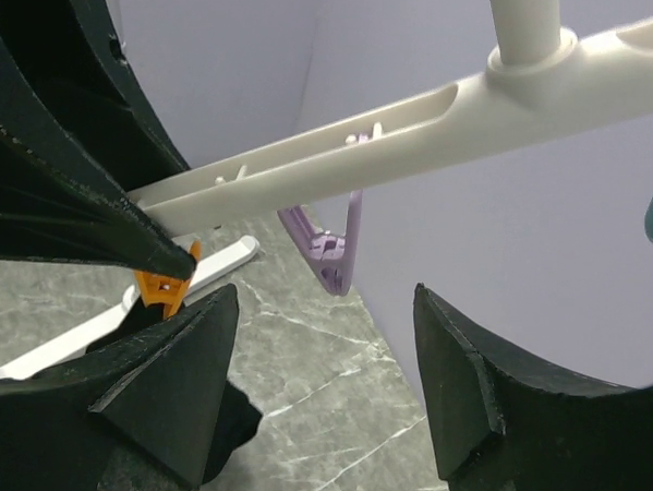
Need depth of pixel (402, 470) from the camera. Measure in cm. Approximately 51.4 cm.
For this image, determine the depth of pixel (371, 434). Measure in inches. The depth is 21.1 in.
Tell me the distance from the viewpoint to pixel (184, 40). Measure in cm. The depth is 64.2 cm.
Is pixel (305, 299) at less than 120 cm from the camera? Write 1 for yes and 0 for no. 1
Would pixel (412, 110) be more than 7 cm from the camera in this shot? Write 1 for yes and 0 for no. 1
